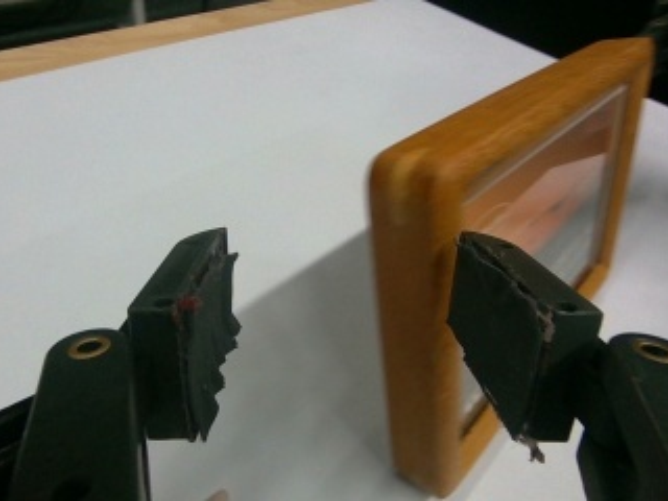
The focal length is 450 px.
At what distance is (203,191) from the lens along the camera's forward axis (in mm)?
253

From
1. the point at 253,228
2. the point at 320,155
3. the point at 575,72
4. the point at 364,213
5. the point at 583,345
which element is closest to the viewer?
the point at 583,345

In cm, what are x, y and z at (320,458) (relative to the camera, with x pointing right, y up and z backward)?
(-0.5, -7.6, -16.6)

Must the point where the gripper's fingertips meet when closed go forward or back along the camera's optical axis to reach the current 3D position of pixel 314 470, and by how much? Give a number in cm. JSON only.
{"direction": "forward", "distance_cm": 5.0}

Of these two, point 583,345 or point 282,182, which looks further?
point 282,182

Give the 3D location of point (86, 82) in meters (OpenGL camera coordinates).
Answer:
(-0.176, 0.120, -0.309)

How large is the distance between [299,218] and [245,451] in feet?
0.423

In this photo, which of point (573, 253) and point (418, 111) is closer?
point (573, 253)

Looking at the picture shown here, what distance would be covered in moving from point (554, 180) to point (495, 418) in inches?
3.45

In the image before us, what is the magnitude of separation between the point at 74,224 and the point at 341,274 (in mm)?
137

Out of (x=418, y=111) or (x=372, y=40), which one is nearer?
(x=418, y=111)

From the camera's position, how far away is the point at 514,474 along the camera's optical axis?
0.176m

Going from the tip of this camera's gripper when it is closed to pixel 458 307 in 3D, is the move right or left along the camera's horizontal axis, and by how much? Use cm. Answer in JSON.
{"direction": "right", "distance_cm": 2.2}

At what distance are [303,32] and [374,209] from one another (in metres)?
0.380

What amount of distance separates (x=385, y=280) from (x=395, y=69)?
33.5cm

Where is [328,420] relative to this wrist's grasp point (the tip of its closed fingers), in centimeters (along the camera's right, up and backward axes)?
(-0.4, -6.4, -6.4)

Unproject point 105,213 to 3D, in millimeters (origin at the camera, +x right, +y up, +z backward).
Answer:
(-119, 19, -228)

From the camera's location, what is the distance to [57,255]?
204mm

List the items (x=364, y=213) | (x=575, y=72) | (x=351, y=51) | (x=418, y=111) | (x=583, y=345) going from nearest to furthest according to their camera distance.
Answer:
(x=583, y=345), (x=575, y=72), (x=364, y=213), (x=418, y=111), (x=351, y=51)

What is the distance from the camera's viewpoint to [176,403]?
0.071m

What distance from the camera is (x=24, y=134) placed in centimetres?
25.8

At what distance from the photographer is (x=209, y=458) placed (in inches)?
6.20

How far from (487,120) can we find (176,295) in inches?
3.78

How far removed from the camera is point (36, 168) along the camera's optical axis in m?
0.241

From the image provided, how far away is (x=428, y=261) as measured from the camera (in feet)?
0.324

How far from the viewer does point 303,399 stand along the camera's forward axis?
180 mm

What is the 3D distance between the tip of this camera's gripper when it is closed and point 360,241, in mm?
137
